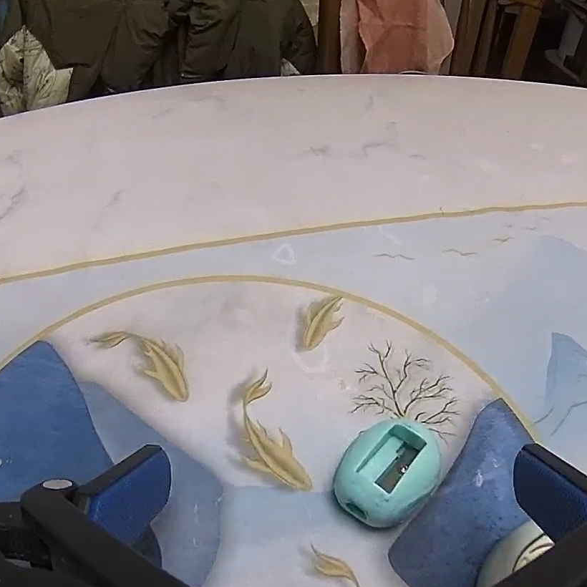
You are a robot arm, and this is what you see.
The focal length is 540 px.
The smooth teal egg-shaped sharpener seen at (390, 469) — how wide is it in reality? 3.7 cm, roughly.
How much distance separates the camera from the smooth teal egg-shaped sharpener seen at (390, 469)? About 16.3 cm from the camera.
